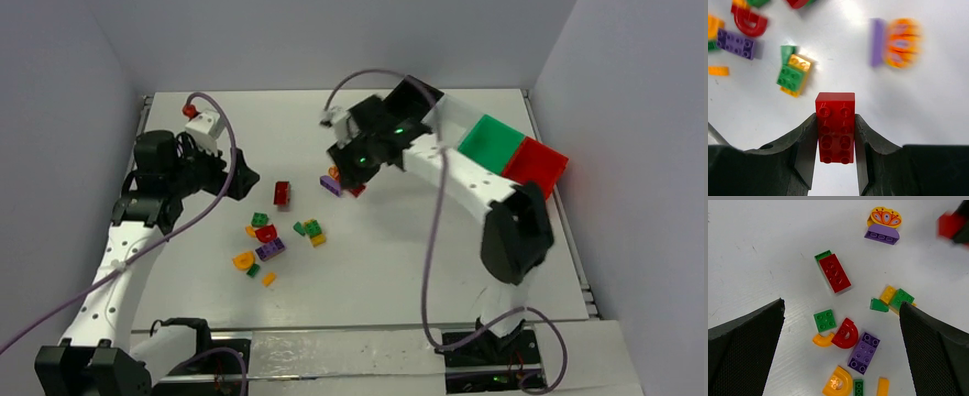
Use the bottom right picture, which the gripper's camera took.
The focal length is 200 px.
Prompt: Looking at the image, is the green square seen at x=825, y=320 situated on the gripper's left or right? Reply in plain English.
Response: It's left for the green square seen at x=825, y=320.

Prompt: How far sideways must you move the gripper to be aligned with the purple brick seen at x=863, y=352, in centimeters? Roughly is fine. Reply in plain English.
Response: Something like 3 centimetres to the right.

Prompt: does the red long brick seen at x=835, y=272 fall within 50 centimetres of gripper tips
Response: Yes.

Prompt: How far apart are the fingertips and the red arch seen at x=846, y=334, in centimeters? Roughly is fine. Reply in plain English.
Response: About 21 centimetres straight-line.

